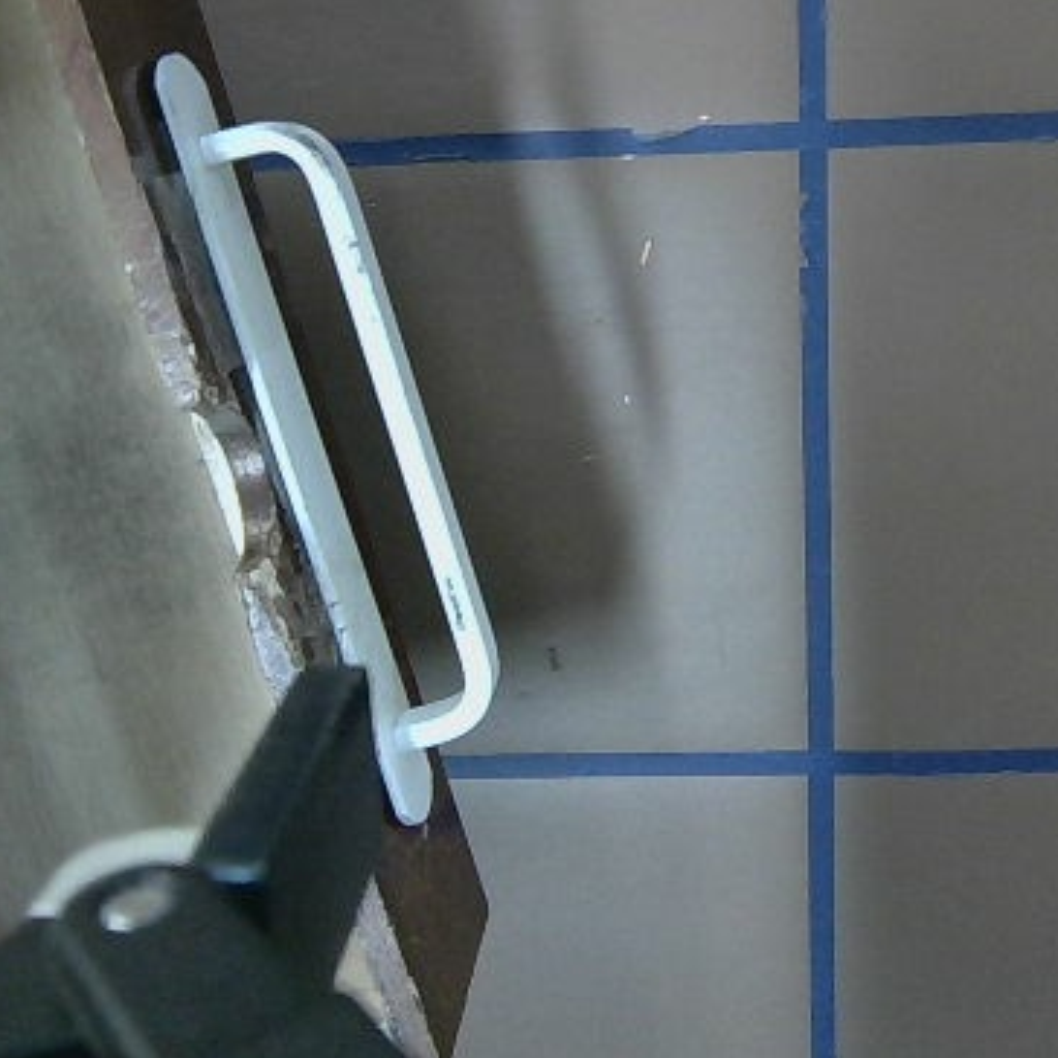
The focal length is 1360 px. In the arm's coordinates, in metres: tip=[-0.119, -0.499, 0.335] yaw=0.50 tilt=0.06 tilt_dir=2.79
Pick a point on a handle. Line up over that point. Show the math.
Handle: pixel (411, 440)
Going straight down, the gripper lands at: (773, 325)
Offset right in the image ≈ -0.090 m
Offset up in the image ≈ -0.009 m
Image right, in the arm's axes = (cos(yaw), sin(yaw)) = (cos(0.50), sin(0.50)) = (0.878, 0.479)
Image up, in the arm's axes = (-sin(yaw), cos(yaw)) = (-0.479, 0.878)
Move = offset right × image right + offset up × image up = -0.090 × (0.878, 0.479) + (-0.009) × (-0.479, 0.878) = (-0.075, -0.051) m
Goal = tip + move = (-0.119, -0.499) + (-0.075, -0.051) = (-0.194, -0.550) m
Length of the move = √((-0.075)² + (-0.051)²) = 0.091 m
Already lined up (within 0.02 m)? 0.091 ≥ 0.02, so no
